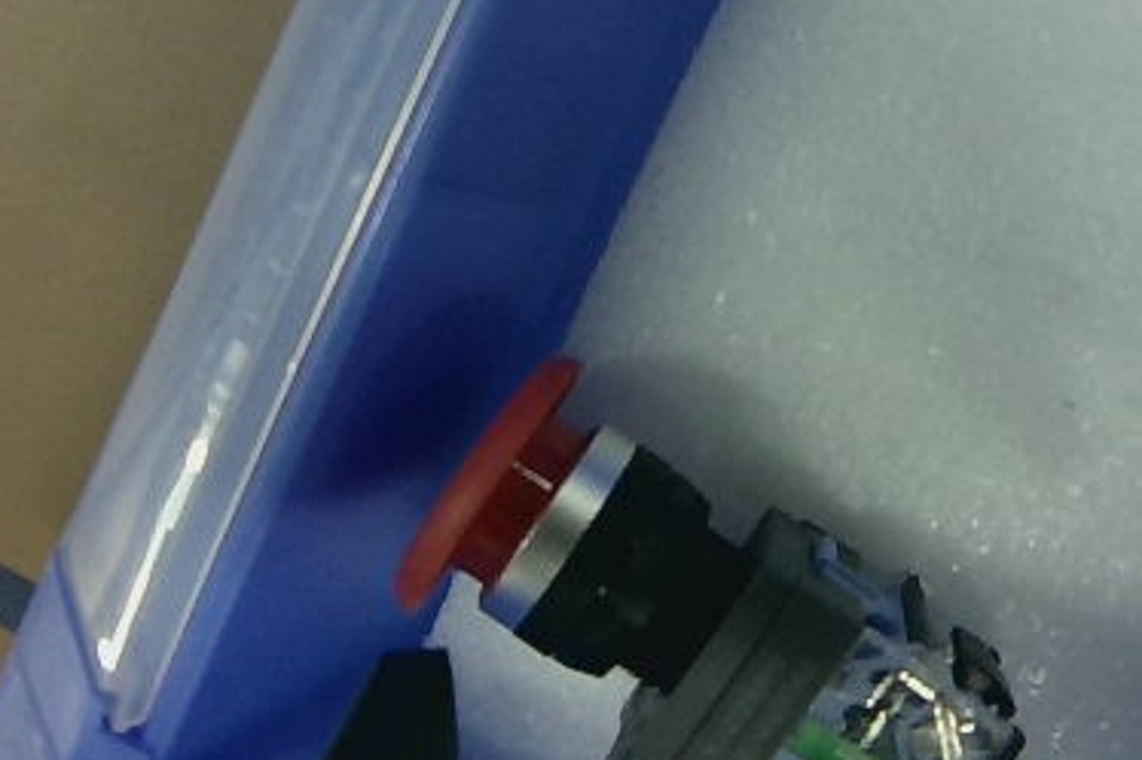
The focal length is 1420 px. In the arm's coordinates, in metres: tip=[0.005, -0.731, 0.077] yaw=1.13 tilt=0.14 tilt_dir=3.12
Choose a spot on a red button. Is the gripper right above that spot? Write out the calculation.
Red button: at (694, 642)
Where the gripper would land: (874, 623)
Gap right in the picture ≈ -0.023 m
Gap up in the picture ≈ -0.002 m
Picture right, in the arm's axes = (cos(yaw), sin(yaw)) = (cos(1.13), sin(1.13)) = (0.427, 0.904)
Picture up, in the arm's axes = (-sin(yaw), cos(yaw)) = (-0.904, 0.427)
Move = gap right × picture right + gap up × picture up = -0.023 × (0.427, 0.904) + (-0.002) × (-0.904, 0.427) = (-0.008, -0.022) m
Target = tip + move = (0.005, -0.731) + (-0.008, -0.022) = (-0.003, -0.753) m
Distance to move = √((-0.008)² + (-0.022)²) = 0.023 m
Lined up (within 0.02 m)? 0.023 ≥ 0.02, so no
